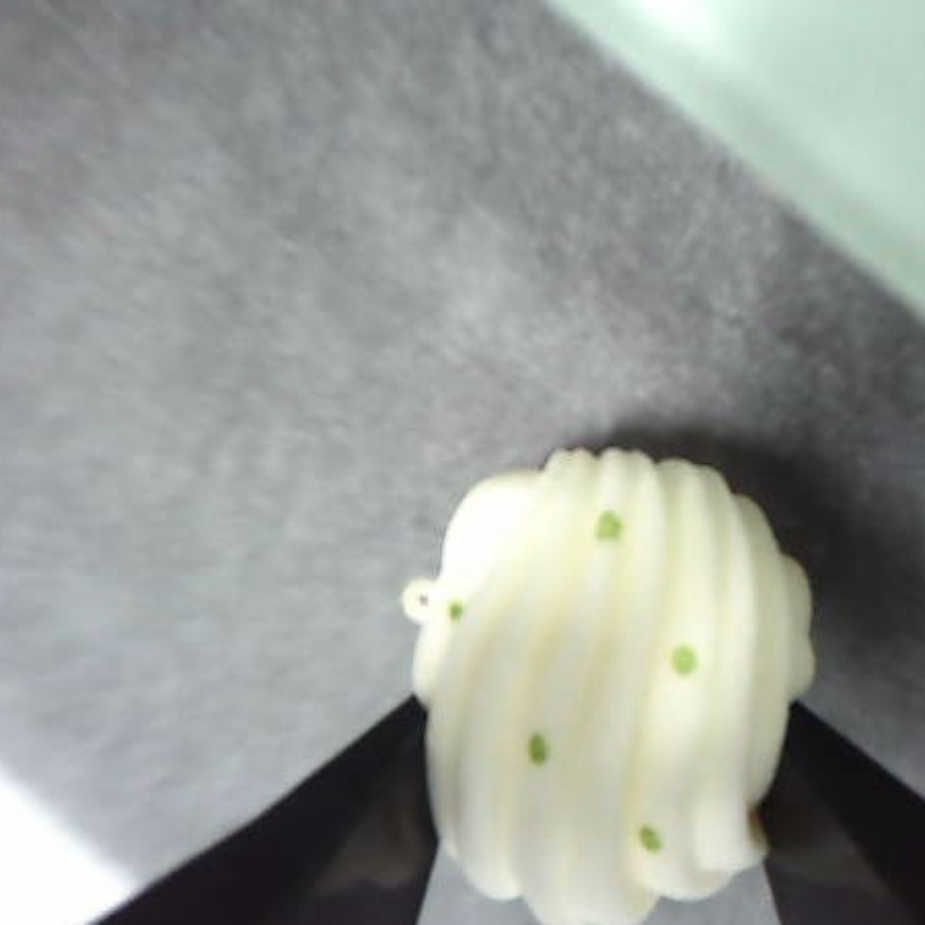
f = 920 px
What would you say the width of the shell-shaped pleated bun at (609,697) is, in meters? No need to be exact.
0.04
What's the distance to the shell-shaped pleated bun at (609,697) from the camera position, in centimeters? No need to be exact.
9
